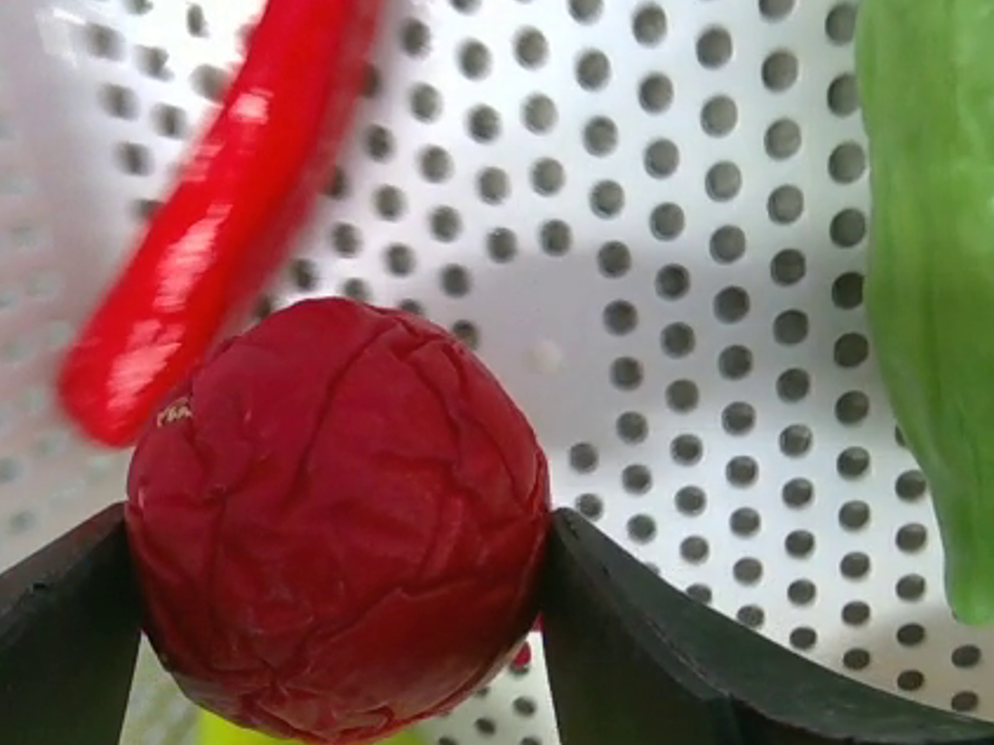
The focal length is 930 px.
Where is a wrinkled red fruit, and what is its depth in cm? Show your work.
Pixel: (337, 513)
Edges: (162, 657), (508, 397)
Size in the image = sqrt((508 - 162)**2 + (657 - 397)**2) = 433 px
Real size ~ 5.8 cm
Depth = focal length * real size / size in the image = 930 * 5.8 / 433 = 12.5 cm
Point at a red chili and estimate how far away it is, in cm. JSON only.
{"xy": [226, 224], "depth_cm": 17.0}
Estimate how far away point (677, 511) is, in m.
0.198
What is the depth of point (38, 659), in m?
0.101
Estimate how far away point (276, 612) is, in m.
0.115
